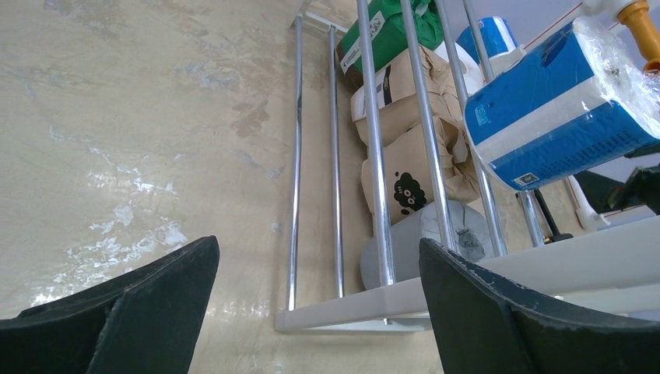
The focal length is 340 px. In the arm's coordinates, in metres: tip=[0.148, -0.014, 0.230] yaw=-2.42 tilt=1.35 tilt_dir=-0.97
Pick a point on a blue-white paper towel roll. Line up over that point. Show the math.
Blue-white paper towel roll: at (562, 114)
Spot straight below the gripper: (217, 308)
Offset right in the image ≈ 0.176 m
Offset up in the image ≈ 0.112 m
Image right, in the arm's axes = (cos(yaw), sin(yaw)) = (cos(-2.42), sin(-2.42)) = (-0.751, -0.661)
Image up, in the arm's axes = (-sin(yaw), cos(yaw)) = (0.661, -0.751)
Move = offset right × image right + offset up × image up = 0.176 × (-0.751, -0.661) + 0.112 × (0.661, -0.751) = (-0.058, -0.200) m
New position = tip + move = (0.148, -0.014) + (-0.058, -0.200) = (0.090, -0.214) m
Distance to move = √((-0.058)² + (-0.200)²) = 0.208 m
Lined up before moving (within 0.02 m)? 0.208 ≥ 0.02, so no
